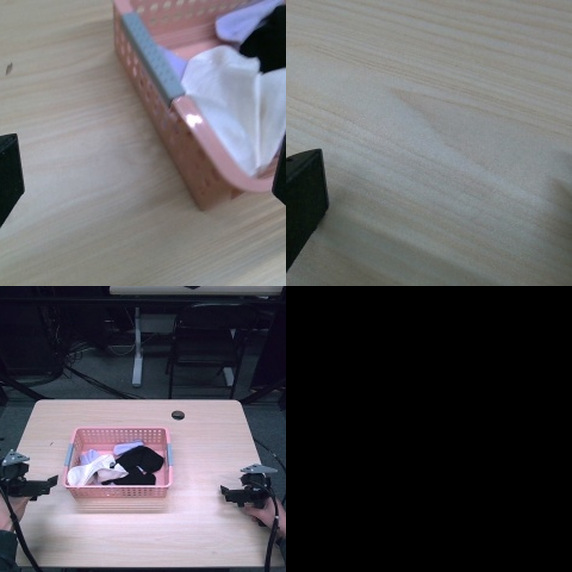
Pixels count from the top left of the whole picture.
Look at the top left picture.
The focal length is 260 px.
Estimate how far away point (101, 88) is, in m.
0.255
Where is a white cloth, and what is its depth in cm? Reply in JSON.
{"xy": [247, 107], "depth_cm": 19.8}
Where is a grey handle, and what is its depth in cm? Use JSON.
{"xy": [154, 66], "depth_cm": 16.0}
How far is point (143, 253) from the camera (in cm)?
18.7
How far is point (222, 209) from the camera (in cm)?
20.6
